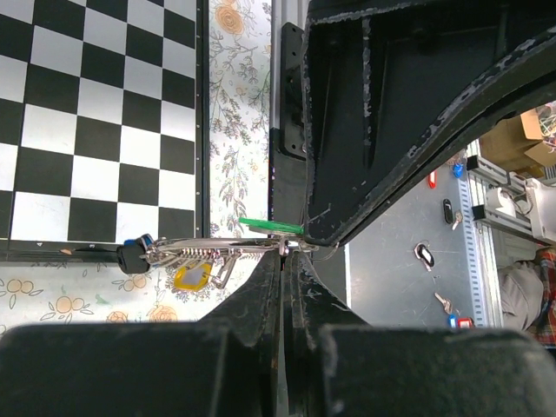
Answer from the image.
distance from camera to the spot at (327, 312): 8.3 cm
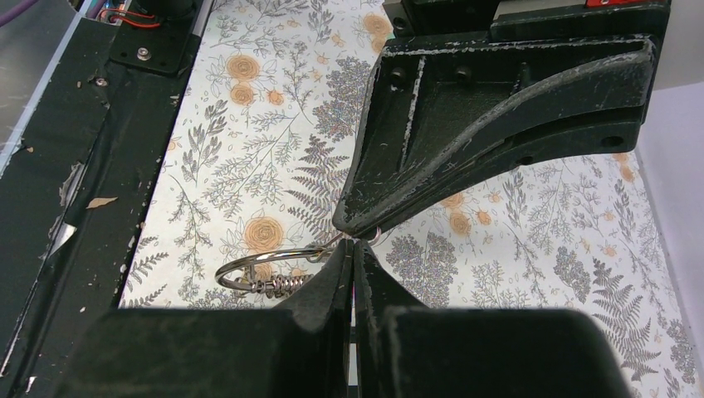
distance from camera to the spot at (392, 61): 15.6 cm
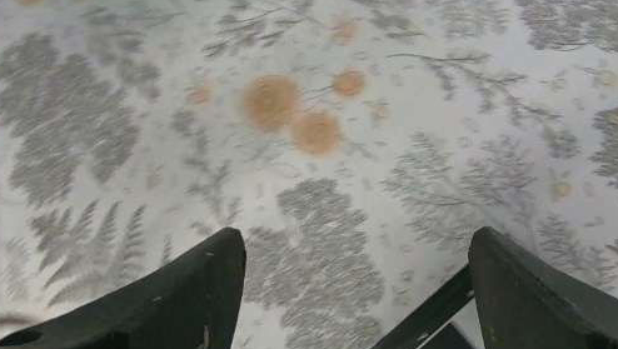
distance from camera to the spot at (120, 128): 39.5 cm
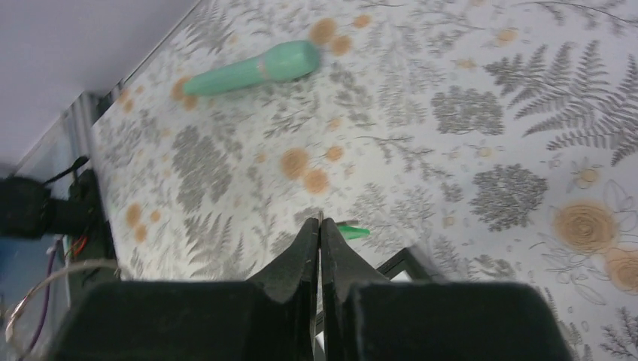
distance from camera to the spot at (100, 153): 60.8 cm
